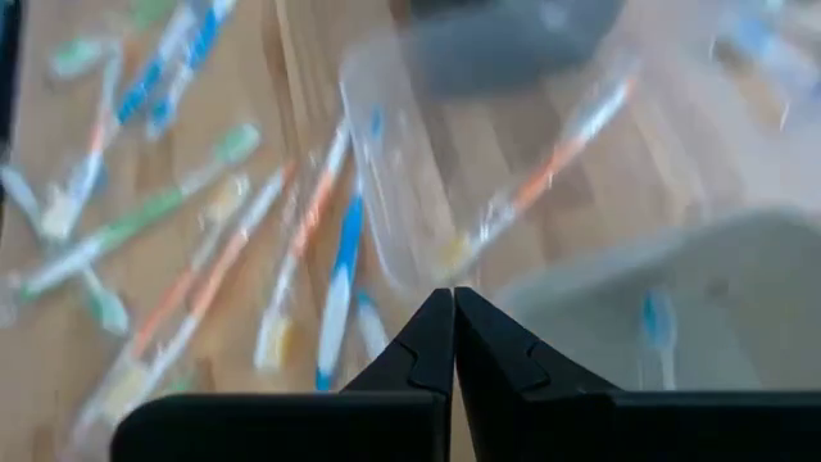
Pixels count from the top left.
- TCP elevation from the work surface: 0.130 m.
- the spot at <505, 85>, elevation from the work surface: 0.000 m.
